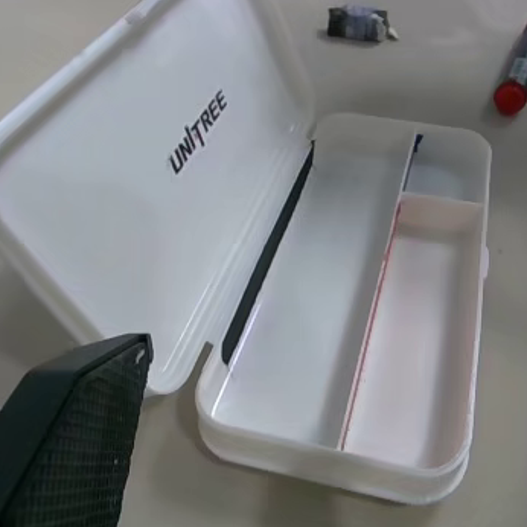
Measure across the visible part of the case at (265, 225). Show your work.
Physical size: about 15.1 cm
Edge pixels: (71, 63), (474, 400)
Apparent size = sqrt((474 - 71)^2 + (400 - 63)^2) = 525 px
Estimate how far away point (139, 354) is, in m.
0.100
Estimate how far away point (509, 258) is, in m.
0.266
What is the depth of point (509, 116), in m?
0.344
